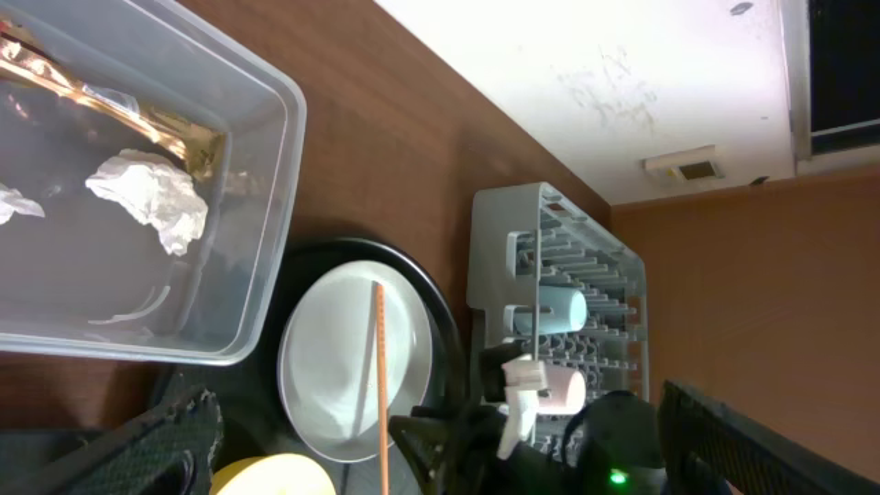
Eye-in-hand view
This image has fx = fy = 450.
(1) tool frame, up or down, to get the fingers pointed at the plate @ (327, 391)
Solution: down
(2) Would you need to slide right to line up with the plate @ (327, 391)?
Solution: no
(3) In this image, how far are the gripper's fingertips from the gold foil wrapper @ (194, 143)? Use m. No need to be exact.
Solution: 0.30
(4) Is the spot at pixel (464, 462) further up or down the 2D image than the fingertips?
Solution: down
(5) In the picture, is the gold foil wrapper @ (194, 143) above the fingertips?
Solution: yes
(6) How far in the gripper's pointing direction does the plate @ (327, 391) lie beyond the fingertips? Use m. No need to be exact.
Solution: 0.24
